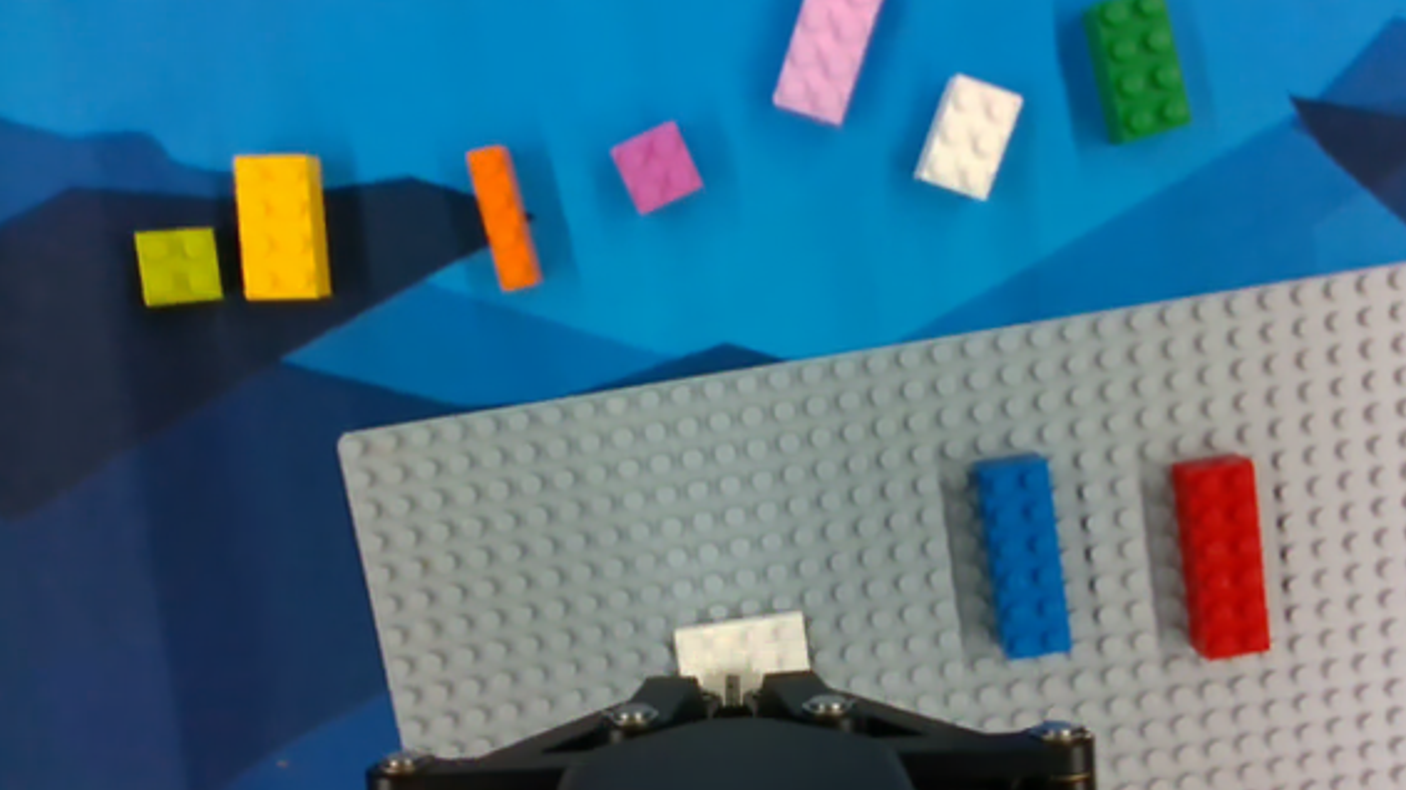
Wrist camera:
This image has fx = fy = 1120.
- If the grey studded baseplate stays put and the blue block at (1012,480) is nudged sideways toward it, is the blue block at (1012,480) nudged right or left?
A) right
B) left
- B) left
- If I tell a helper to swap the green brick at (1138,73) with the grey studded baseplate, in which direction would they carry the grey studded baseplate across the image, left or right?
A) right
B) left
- A) right
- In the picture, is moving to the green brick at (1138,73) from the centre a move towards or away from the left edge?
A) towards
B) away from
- B) away from
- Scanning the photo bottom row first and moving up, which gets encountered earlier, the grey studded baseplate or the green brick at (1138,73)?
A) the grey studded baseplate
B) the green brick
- A) the grey studded baseplate
